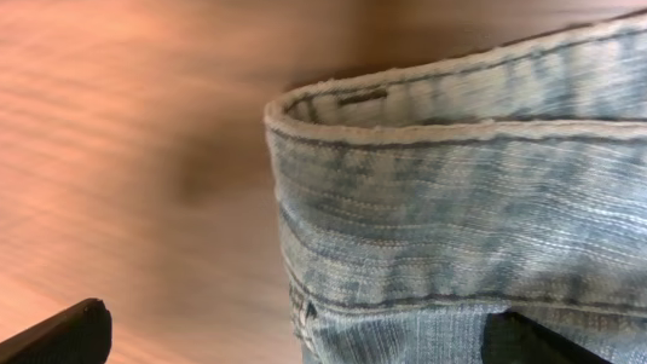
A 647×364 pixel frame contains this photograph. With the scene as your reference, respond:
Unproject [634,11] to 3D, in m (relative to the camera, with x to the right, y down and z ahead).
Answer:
(0.055, -0.030, 0.072)

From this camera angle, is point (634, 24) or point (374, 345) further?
point (374, 345)

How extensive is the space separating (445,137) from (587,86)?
27 mm

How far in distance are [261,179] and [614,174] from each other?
0.255 ft

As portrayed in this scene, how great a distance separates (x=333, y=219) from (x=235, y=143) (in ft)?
0.11

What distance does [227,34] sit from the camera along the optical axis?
0.09 m

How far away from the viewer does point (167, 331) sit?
0.14 metres

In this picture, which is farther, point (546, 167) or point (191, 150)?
point (191, 150)

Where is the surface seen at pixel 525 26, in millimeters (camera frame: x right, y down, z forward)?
(38, -30, 77)

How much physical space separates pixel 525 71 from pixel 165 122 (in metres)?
0.09

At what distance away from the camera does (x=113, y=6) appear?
0.10 m

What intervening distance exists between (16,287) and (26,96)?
8.5 cm

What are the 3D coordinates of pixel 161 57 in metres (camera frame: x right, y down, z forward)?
(-0.042, -0.032, 0.100)

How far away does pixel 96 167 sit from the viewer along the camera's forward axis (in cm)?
11.9

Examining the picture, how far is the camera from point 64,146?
0.392ft

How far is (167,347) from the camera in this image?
0.452 ft

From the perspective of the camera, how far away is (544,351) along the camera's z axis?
0.08 meters

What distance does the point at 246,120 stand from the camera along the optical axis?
0.326 feet

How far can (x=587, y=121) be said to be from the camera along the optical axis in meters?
0.08

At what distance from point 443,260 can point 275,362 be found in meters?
0.07

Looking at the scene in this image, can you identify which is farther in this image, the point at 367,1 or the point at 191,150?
the point at 191,150
